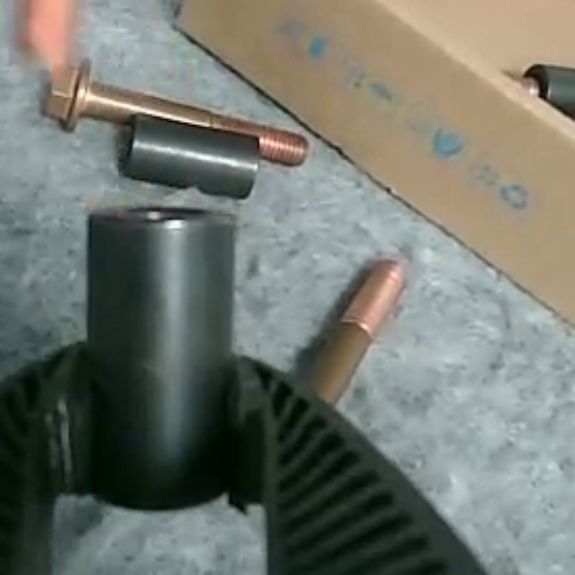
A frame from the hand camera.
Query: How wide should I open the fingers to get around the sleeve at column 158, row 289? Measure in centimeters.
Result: About 1.8 centimeters across.
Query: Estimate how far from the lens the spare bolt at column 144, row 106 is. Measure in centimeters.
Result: The depth is 25.6 centimeters.
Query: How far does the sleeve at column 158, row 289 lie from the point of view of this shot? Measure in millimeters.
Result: Roughly 111 millimeters.
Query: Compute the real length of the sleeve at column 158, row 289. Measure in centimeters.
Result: Estimated 3.7 centimeters.
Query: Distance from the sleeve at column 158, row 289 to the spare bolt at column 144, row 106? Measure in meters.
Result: Roughly 0.150 meters.
